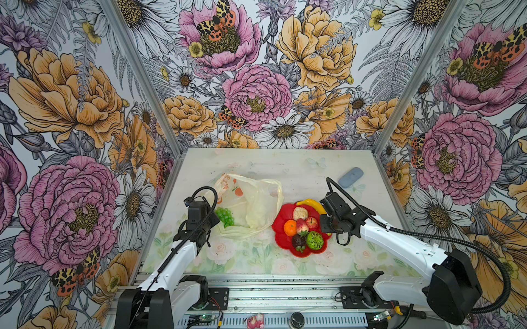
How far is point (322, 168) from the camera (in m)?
1.166
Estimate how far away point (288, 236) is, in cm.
89.5
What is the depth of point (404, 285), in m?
0.548
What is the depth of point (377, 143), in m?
1.234
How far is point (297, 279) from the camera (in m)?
0.823
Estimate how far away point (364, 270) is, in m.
0.819
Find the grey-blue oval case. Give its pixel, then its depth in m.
(352, 176), 1.088 m
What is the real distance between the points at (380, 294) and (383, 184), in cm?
62.2
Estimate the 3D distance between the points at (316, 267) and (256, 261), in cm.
24.1
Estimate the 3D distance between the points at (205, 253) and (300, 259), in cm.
39.5
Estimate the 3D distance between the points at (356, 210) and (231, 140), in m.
0.837
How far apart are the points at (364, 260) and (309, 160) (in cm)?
57.5
